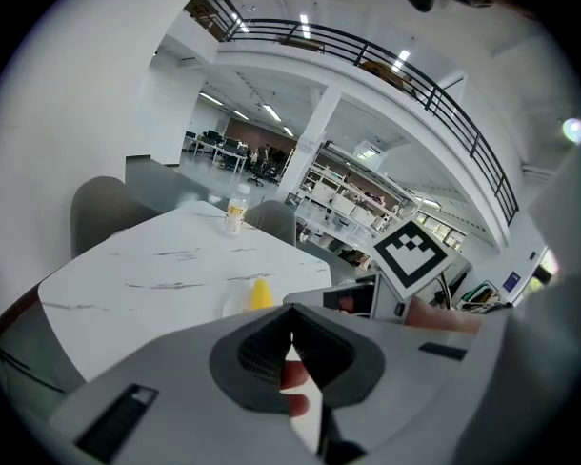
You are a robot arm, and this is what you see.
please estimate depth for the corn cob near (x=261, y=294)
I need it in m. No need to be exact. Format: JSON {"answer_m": 0.31}
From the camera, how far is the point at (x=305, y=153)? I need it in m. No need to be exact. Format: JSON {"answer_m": 1.95}
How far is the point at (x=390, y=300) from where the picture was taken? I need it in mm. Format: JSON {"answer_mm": 104}
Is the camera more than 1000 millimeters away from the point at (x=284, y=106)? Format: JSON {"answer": true}
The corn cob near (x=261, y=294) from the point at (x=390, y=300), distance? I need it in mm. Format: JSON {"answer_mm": 274}
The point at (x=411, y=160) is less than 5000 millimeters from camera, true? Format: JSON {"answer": true}
